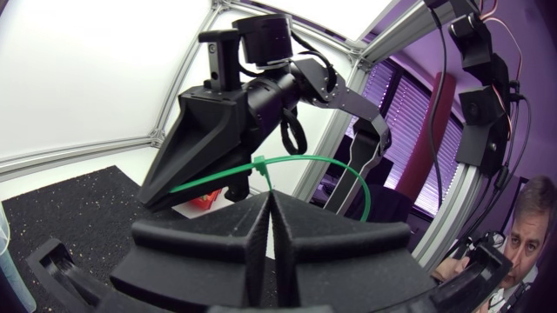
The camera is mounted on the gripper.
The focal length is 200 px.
Distance of the spot at pixel [260, 78] from the lens? Answer: Approximately 19.0 cm.
Estimate, in the real 3D scene, the distance from the spot at pixel [157, 106] to the spot at pixel [308, 137]. Answer: Approximately 69.5 cm.
farther from camera: the spot at pixel [394, 90] than the spot at pixel [143, 93]? Answer: Yep.
Find the distance between the spot at pixel [157, 106] and the camera. Answer: Approximately 78.5 cm.
Depth estimate for the spot at pixel [308, 137], please. Answer: Approximately 82.9 cm.
